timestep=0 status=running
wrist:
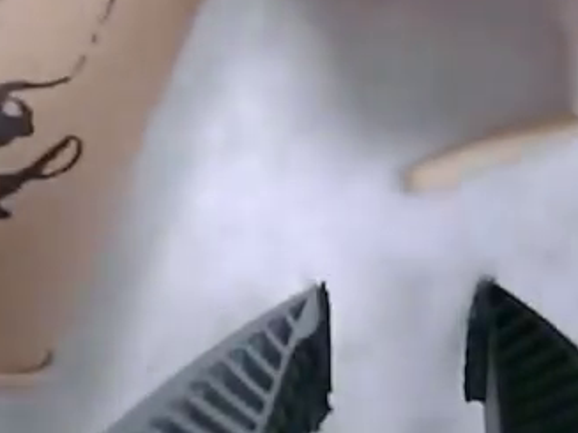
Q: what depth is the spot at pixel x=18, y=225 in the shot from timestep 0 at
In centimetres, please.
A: about 12.0 cm
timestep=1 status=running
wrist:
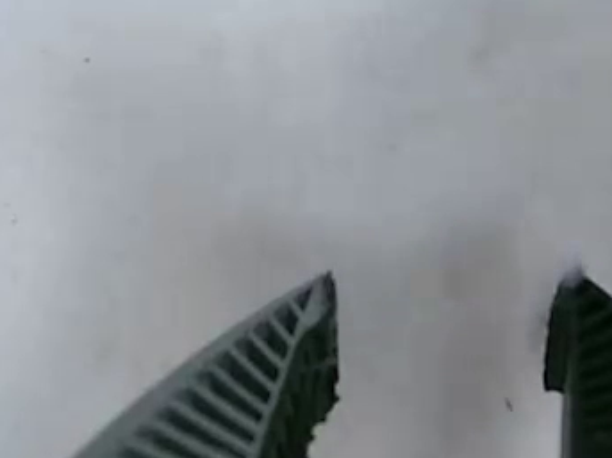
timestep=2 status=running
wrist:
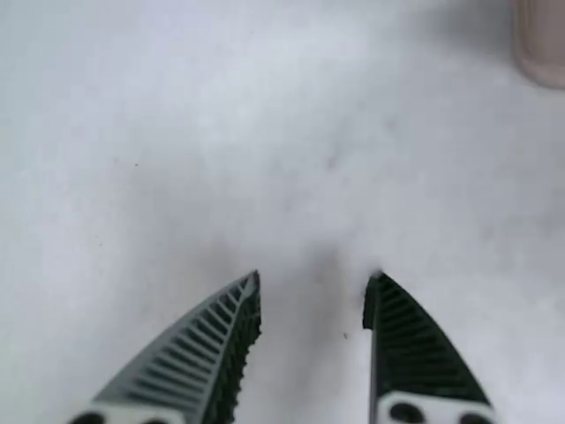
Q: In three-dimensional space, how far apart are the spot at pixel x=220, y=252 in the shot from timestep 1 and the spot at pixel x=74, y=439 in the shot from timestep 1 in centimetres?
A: about 4.7 cm
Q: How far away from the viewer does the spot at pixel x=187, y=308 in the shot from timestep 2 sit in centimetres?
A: about 15.1 cm
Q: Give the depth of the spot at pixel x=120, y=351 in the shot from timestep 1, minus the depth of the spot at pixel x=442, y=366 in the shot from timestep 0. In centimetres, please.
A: 2.8 cm
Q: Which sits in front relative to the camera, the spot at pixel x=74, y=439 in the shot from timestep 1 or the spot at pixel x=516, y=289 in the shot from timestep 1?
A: the spot at pixel x=516, y=289 in the shot from timestep 1
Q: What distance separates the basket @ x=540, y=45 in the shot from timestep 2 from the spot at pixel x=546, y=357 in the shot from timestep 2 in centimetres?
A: about 9.4 cm
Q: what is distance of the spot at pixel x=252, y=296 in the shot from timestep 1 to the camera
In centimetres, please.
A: about 15.8 cm
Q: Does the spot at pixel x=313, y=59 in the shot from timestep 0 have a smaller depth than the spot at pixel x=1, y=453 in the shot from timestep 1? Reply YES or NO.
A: YES
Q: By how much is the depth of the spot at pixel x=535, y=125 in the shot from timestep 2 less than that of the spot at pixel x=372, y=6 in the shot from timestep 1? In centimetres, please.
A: 2.5 cm
